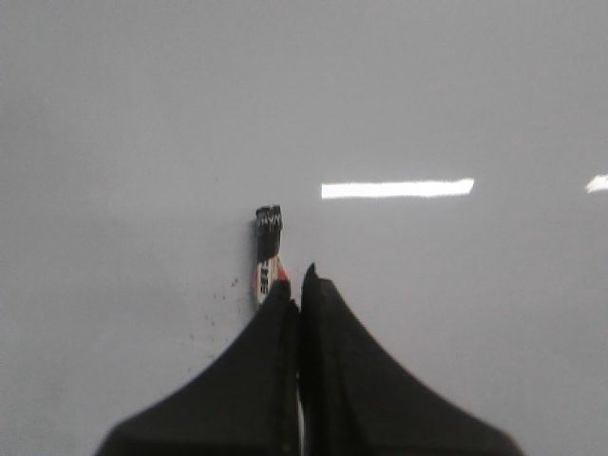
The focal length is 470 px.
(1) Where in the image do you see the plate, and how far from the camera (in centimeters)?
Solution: not in this picture
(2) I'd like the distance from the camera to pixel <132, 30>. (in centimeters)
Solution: 38.9 centimetres
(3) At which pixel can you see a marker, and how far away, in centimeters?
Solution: <268, 254>, 37.2 centimetres
